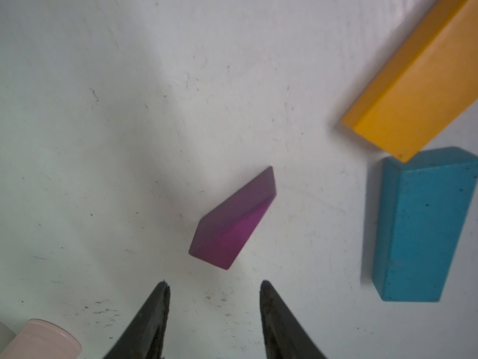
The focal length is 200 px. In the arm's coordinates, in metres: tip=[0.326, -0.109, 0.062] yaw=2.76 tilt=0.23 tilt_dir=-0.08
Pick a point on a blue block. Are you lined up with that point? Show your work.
Blue block: pixel (428, 187)
Going straight down, the gripper lands at: (232, 215)
Offset right in the picture: about 0.091 m
Offset up in the picture: about 0.041 m
Picture right, in the arm's axes = (cos(yaw), sin(yaw)) = (cos(2.76), sin(2.76)) = (-0.928, 0.372)
Picture up, in the arm's axes = (-sin(yaw), cos(yaw)) = (-0.372, -0.928)
Move = offset right * picture right + offset up * picture up = 0.091 * (-0.928, 0.372) + 0.041 * (-0.372, -0.928) = (-0.100, -0.004) m
New position = tip + move = (0.326, -0.109) + (-0.100, -0.004) = (0.226, -0.113) m
Length of the move = sqrt((-0.100)^2 + (-0.004)^2) = 0.100 m
Lined up (within 0.02 m)? 0.100 >= 0.02, so no
